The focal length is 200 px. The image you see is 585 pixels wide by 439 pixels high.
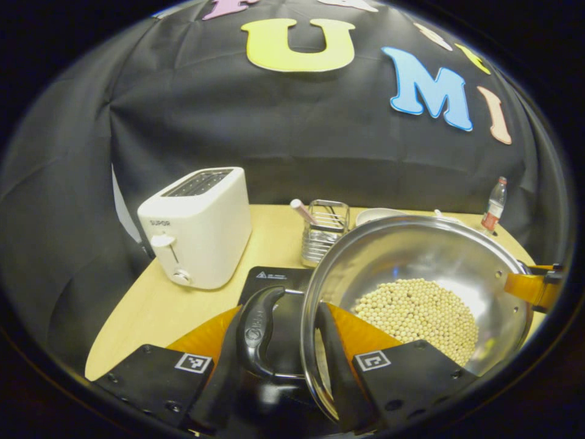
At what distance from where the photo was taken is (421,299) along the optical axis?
19.1cm

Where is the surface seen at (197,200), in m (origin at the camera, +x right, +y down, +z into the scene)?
(-0.134, -0.032, 0.252)

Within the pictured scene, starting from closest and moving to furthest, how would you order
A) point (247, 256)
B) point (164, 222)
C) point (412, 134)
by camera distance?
point (164, 222)
point (247, 256)
point (412, 134)

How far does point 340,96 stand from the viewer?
0.430 metres

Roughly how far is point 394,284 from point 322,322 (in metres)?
0.156

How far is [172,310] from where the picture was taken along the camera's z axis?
0.250 metres

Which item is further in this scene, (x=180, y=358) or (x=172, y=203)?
(x=172, y=203)

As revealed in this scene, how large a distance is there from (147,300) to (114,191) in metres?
0.500

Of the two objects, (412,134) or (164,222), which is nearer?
(164,222)

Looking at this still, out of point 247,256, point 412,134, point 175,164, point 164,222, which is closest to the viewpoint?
point 164,222

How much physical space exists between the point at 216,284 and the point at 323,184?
1.421 ft

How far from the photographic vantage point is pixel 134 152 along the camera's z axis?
0.470 metres

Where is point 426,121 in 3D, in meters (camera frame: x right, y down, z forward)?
(0.435, -0.356, 0.437)

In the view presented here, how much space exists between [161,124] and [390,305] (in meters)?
0.735

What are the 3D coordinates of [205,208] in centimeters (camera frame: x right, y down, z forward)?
(-11.7, -1.7, 24.5)

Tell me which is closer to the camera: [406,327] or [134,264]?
[406,327]

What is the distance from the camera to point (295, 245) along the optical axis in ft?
1.438

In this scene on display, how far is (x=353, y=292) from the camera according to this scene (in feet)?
0.651

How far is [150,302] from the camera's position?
0.253m

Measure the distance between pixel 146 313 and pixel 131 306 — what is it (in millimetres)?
44

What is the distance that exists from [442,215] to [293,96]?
0.634 m

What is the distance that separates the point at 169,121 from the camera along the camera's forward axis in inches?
17.19

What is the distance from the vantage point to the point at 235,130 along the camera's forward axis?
1.582 feet
